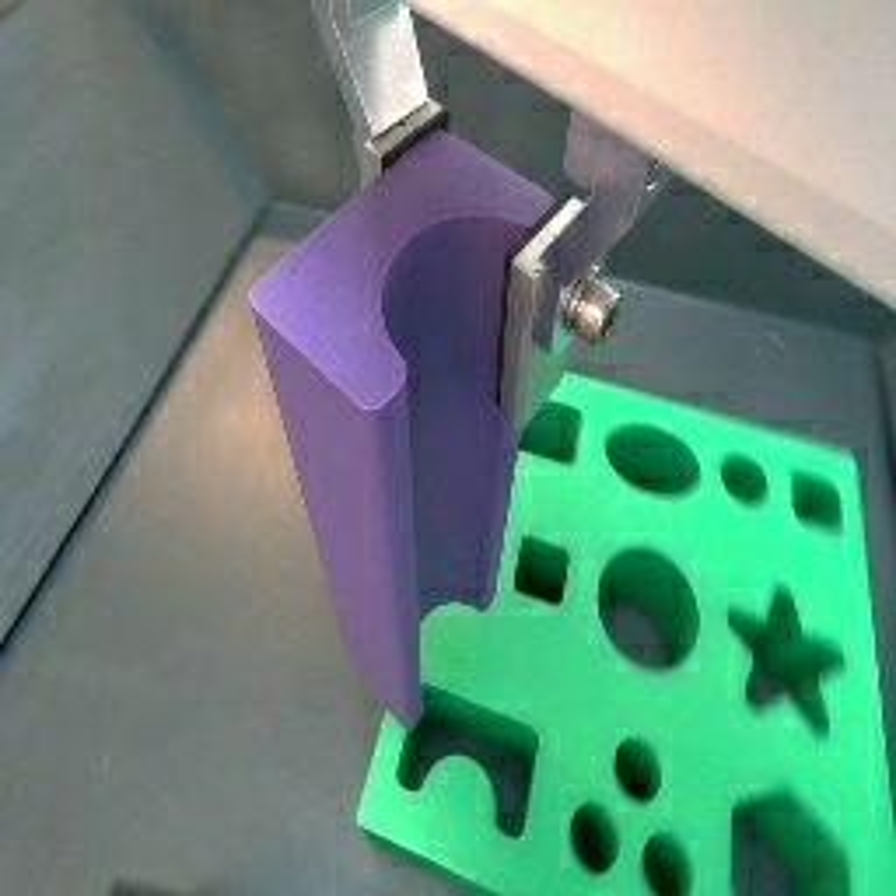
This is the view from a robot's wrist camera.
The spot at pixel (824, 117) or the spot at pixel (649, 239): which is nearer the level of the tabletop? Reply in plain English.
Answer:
The spot at pixel (649, 239) is lower.
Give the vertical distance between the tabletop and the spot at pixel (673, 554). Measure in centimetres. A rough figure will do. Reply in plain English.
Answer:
Its height is 5cm.
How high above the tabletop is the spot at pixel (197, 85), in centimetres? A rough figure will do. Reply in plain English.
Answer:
It's 7cm up.
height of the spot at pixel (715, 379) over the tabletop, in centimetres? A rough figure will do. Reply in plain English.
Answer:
Its height is 0cm.
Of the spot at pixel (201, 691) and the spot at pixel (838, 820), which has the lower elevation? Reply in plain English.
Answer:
The spot at pixel (201, 691) is lower.
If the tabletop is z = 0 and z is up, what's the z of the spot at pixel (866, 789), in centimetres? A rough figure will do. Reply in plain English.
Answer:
Its height is 5cm.
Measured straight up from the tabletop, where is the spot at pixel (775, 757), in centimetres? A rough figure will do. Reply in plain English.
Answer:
Its height is 5cm.
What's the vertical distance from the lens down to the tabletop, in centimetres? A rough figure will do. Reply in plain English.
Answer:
It's 33cm up.
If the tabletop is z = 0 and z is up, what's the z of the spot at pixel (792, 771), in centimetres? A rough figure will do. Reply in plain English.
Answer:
Its height is 5cm.
